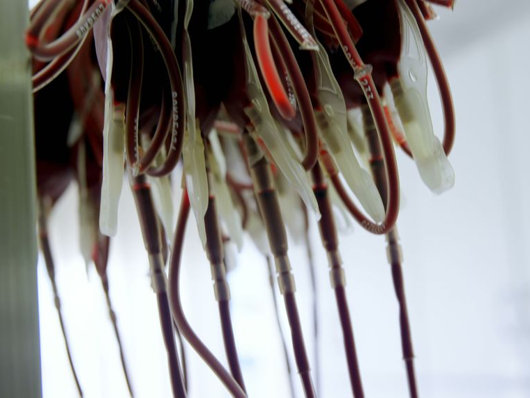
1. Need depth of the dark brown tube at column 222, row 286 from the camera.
approximately 408 mm
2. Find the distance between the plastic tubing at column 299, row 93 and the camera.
approximately 367 mm
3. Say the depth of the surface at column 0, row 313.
approximately 274 mm
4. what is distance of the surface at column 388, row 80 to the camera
approximately 399 mm
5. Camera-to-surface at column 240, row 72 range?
approximately 394 mm
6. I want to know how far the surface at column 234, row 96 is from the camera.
approximately 401 mm
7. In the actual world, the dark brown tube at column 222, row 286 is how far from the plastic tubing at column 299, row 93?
approximately 89 mm
